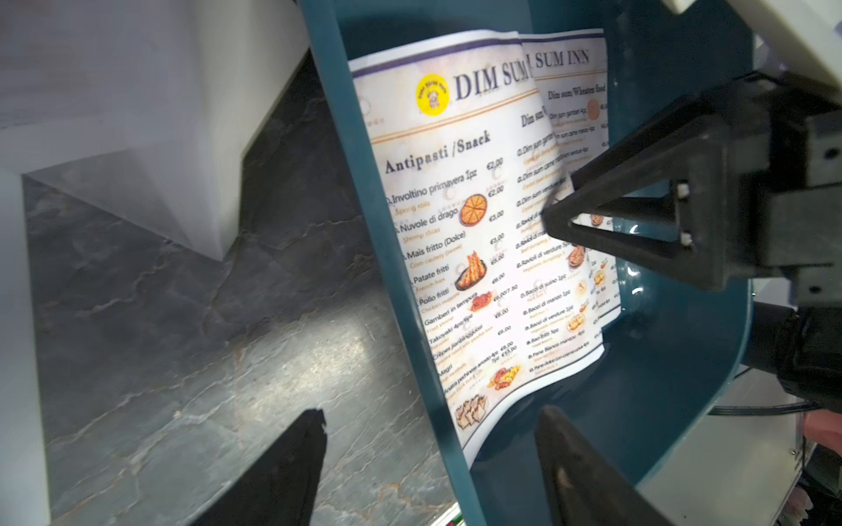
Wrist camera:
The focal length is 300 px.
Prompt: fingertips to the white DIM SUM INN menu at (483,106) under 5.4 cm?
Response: no

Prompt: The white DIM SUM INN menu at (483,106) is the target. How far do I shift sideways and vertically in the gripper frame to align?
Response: 2.8 cm right / 8.5 cm up

